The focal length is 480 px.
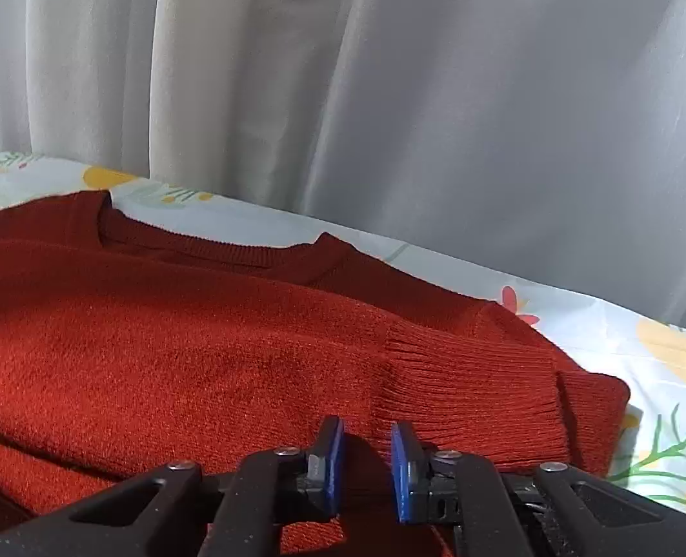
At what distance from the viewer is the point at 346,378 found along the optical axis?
15.0 cm

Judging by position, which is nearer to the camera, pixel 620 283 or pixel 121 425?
pixel 121 425

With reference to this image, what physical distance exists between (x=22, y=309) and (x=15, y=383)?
1.97 inches

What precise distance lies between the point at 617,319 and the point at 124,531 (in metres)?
0.256

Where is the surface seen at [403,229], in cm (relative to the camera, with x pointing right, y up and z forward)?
(4.5, 3.7, 35.9)

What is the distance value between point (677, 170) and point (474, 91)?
0.150m

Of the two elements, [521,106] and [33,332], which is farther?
[521,106]

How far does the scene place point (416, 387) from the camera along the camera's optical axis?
5.88 inches

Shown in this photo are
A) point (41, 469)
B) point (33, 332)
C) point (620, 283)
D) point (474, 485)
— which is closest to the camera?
point (474, 485)

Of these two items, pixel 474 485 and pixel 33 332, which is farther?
pixel 33 332

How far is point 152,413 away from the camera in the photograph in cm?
14.3

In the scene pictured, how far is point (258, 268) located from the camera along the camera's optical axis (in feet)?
0.843

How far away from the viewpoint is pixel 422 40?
0.288 meters

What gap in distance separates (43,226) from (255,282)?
6.51 inches

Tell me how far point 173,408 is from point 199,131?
0.259 meters

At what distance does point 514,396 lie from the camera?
0.482ft

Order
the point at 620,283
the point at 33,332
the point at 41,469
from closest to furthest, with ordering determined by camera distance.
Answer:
the point at 41,469 → the point at 33,332 → the point at 620,283

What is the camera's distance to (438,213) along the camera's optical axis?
34.4 centimetres

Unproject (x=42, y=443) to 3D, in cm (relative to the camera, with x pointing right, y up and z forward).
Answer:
(-10.0, -5.2, 12.8)

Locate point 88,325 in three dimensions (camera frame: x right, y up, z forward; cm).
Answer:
(-10.5, -1.7, 17.7)

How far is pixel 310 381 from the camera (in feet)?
0.494

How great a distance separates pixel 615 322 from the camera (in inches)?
9.18

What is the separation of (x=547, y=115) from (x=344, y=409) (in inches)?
9.66
